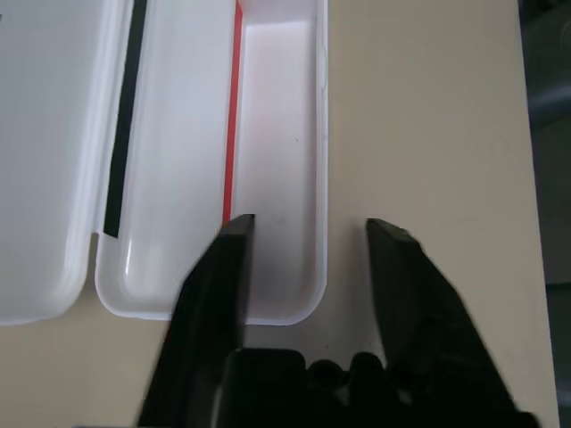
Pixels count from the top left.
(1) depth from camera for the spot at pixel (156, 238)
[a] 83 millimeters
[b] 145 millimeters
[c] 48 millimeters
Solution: b
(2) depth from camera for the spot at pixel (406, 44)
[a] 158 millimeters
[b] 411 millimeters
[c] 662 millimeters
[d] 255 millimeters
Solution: a
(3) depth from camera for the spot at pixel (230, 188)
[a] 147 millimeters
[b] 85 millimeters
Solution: a
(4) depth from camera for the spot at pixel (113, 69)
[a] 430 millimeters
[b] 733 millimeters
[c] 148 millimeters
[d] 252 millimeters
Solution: c
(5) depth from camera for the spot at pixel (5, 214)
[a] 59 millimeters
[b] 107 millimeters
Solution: b
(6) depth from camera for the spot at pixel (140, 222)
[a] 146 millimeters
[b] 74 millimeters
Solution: a
